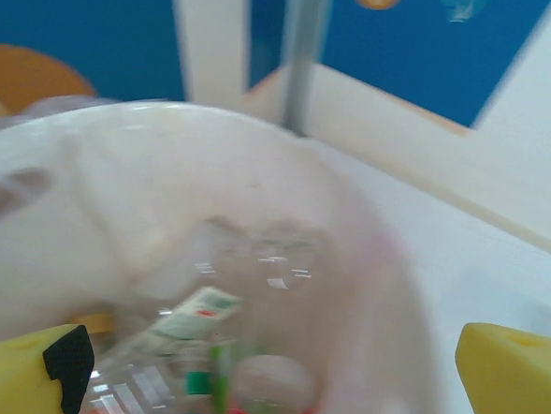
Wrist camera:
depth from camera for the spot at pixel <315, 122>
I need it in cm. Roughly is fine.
about 66 centimeters

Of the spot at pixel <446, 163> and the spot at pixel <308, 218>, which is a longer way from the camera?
the spot at pixel <446, 163>

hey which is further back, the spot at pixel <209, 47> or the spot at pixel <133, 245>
the spot at pixel <209, 47>

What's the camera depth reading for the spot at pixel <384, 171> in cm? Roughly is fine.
about 64 centimeters

